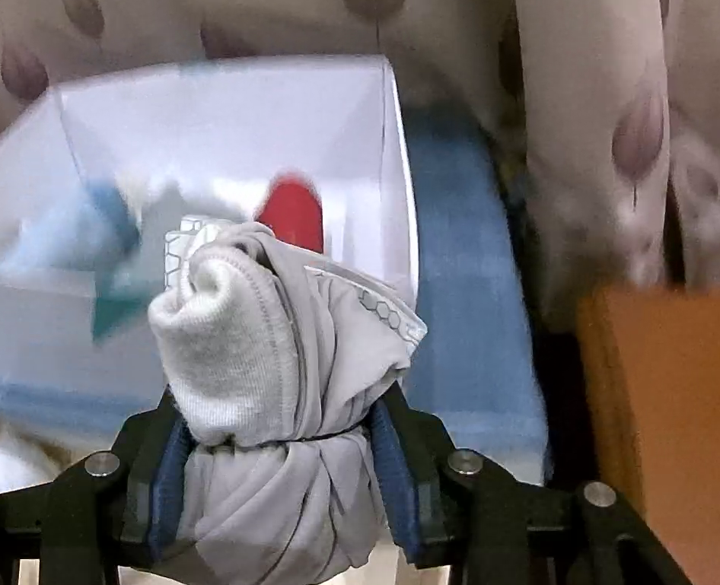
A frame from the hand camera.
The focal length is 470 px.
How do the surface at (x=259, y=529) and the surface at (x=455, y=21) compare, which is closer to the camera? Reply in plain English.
Checking the surface at (x=259, y=529) against the surface at (x=455, y=21), the one with less depth is the surface at (x=259, y=529).
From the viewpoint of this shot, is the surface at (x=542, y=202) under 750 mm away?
yep
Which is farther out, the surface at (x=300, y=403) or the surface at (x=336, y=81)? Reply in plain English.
Of the surface at (x=300, y=403) and the surface at (x=336, y=81), the one with the larger depth is the surface at (x=336, y=81).
